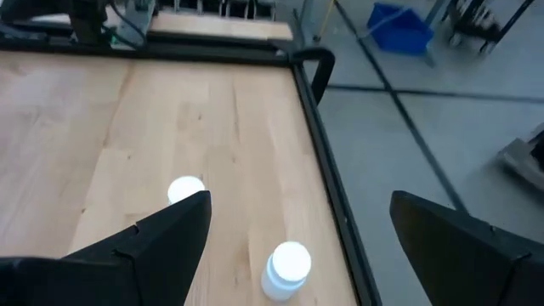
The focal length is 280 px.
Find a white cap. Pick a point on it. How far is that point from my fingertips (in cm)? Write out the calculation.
Where the fingertips would meet: pixel (299, 201), depth: about 10.9 cm
White cap: pixel (185, 185), depth: about 28.7 cm
Forward = object depth - fingertip depth = 28.7 - 10.9 = 17.8 cm
Right of the fingertips: about -10.1 cm
Down from the fingertips: about 1.4 cm
Distance = sqrt(forward^2 + right^2 + down^2) = sqrt(17.8^2 + (-10.1)^2 + 1.4^2) = 20.5 cm
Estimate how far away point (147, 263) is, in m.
0.06
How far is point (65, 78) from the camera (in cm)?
45.6
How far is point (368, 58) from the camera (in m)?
2.32
